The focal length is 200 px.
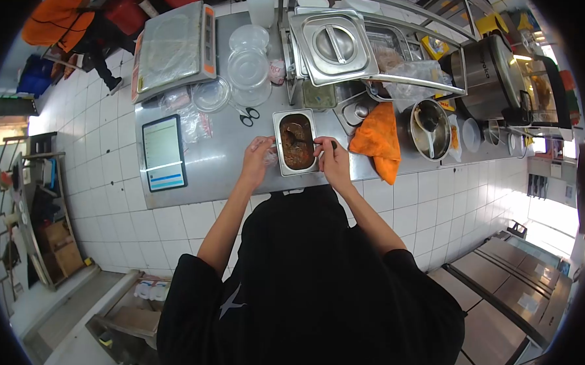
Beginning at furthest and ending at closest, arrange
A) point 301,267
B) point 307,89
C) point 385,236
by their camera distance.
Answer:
point 301,267 > point 307,89 > point 385,236

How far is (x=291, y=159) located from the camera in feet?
2.017

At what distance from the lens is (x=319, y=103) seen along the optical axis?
562 mm

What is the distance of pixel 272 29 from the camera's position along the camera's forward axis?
582 millimetres

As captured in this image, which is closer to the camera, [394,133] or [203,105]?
[203,105]

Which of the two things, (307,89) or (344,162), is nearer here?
(344,162)

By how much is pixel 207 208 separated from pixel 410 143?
1.439 metres

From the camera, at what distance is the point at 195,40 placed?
0.447 m

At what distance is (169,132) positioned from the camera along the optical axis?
58.1cm

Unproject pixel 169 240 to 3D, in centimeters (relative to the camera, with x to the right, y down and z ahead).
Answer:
(-109.4, 51.5, 149.5)

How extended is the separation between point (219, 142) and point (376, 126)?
1.704ft

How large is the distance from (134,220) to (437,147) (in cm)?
230.7

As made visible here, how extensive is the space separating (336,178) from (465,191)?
243.5 centimetres

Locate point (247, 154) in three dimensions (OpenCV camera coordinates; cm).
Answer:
(-11.3, -7.2, 49.8)

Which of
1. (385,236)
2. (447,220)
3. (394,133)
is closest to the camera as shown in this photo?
(385,236)

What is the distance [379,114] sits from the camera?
0.625 meters

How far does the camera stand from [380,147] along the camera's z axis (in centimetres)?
59.4

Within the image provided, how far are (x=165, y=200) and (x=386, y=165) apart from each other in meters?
0.785

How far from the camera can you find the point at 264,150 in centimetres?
48.7

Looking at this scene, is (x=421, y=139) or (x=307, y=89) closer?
(x=307, y=89)

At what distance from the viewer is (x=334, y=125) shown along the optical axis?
647mm

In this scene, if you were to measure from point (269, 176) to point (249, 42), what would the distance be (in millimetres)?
465

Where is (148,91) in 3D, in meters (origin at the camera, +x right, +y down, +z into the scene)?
(-0.463, -0.302, 0.479)
